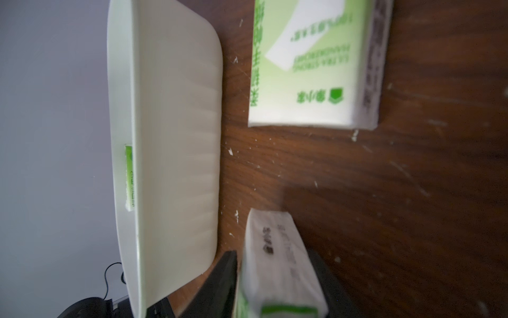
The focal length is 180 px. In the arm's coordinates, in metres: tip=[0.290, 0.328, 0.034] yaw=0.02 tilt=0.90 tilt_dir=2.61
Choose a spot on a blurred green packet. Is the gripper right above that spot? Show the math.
Blurred green packet: at (275, 261)
Going straight down, the gripper lands at: (289, 251)
Error right in the picture ~ 0.018 m (measured parallel to the ground, though from here the point appears left of the landing spot)
Error up in the picture ~ 0.015 m (measured parallel to the ground, though from here the point appears below the landing spot)
Picture right, in the arm's axes = (cos(yaw), sin(yaw)) = (cos(0.02), sin(0.02)) = (1.000, 0.020)
Picture up, in the arm's axes = (-sin(yaw), cos(yaw)) = (-0.020, 1.000)
Move = error right * picture right + error up * picture up = 0.018 * (1.000, 0.020) + 0.015 * (-0.020, 1.000) = (0.018, 0.015) m
Target = tip + move = (0.290, 0.328) + (0.018, 0.015) = (0.308, 0.343) m
Length of the move = sqrt(0.018**2 + 0.015**2) = 0.023 m
Lined up (within 0.02 m)? 0.023 >= 0.02, so no
